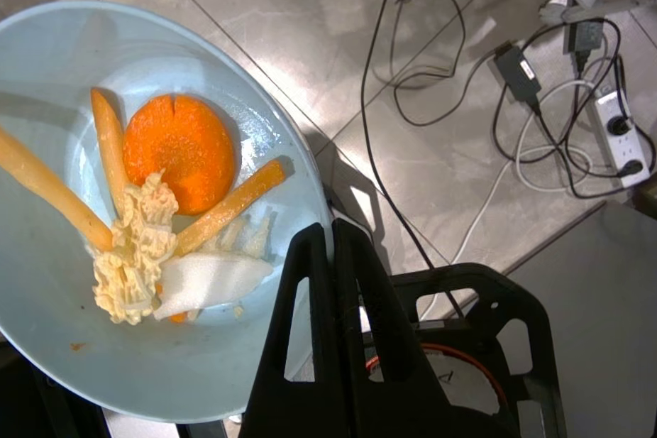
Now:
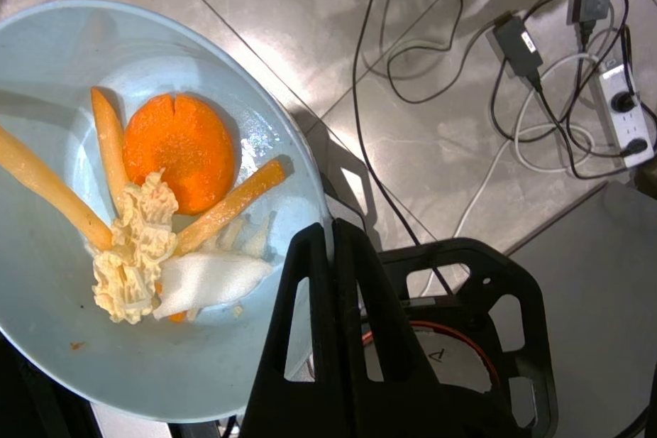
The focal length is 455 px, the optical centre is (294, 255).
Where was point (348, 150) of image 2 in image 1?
[357, 169]
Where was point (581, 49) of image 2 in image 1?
[577, 76]
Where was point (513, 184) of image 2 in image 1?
[515, 203]
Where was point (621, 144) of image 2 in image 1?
[617, 165]
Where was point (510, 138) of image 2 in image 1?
[511, 159]
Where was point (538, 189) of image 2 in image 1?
[539, 207]
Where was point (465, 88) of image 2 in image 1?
[467, 112]
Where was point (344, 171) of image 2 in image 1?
[353, 190]
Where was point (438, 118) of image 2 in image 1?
[443, 140]
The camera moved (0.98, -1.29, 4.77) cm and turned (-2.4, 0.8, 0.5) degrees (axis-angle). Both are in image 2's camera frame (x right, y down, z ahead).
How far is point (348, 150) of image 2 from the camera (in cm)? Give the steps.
Same point in image 1: (357, 169)
Lens distortion: small
Corrected for the turn = (357, 169) rotated by (2.4, -0.8, -0.5) degrees = (350, 149)
Disparity in x = 350 - 348 = 2 px, too small to triangulate
Depth by eye ≈ 104.5 cm
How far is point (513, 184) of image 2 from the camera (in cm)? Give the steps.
Same point in image 1: (515, 203)
Lens distortion: small
Corrected for the turn = (515, 203) rotated by (2.4, -0.8, -0.5) degrees = (508, 182)
Disparity in x = 508 - 513 = -5 px, too small to triangulate
Depth by eye ≈ 104.4 cm
